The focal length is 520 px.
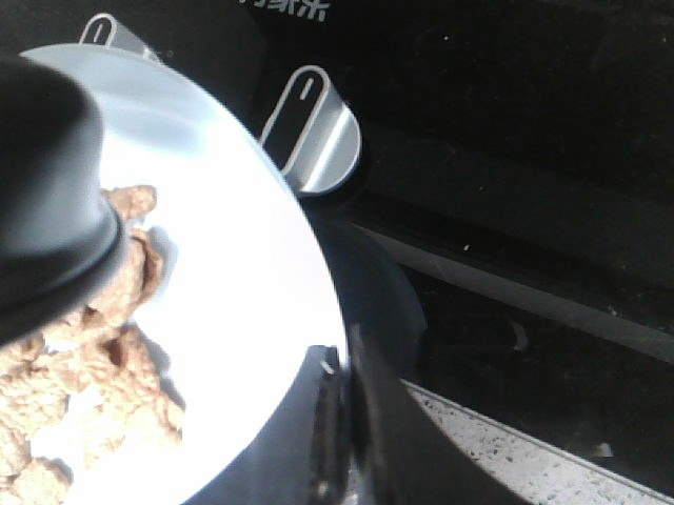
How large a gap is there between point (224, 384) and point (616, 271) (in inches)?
5.53

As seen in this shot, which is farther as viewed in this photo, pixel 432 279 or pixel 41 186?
pixel 432 279

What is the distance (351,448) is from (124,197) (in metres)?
0.100

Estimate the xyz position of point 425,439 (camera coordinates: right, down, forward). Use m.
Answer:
(0.013, 0.029, 0.075)

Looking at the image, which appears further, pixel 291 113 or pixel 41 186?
pixel 291 113

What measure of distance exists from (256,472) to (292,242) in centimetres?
7.0

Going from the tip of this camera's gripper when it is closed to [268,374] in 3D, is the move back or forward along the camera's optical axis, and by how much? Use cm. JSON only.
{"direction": "forward", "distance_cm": 2.5}

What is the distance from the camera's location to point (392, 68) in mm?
225

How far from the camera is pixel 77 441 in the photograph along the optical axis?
16.3cm

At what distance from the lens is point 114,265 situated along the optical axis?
0.120 metres

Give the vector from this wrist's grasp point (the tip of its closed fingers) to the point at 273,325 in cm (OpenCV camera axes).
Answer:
(-1.9, -0.9, 2.3)

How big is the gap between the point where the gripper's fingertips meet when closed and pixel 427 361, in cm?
9.1

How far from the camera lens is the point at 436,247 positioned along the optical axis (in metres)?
0.206

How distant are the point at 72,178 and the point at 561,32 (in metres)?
0.190

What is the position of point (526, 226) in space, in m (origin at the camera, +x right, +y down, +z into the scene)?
(0.073, -0.005, 0.198)

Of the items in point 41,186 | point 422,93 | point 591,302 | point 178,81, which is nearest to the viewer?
point 41,186

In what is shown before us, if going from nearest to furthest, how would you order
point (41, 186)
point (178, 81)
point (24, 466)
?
point (41, 186)
point (178, 81)
point (24, 466)

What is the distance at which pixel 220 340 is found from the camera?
0.149m

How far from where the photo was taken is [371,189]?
21.8 cm

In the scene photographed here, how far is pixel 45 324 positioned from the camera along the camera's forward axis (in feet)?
0.349

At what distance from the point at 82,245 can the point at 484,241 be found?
14.4 centimetres

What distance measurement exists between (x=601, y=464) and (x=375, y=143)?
146 millimetres

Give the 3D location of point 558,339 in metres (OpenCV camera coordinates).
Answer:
(0.081, 0.036, 0.188)

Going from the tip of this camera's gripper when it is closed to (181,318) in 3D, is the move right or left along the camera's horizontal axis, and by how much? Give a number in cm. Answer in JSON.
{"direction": "left", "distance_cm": 4.8}

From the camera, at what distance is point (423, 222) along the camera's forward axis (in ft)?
0.686

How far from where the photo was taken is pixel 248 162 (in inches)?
5.36

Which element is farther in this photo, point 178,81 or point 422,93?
point 422,93
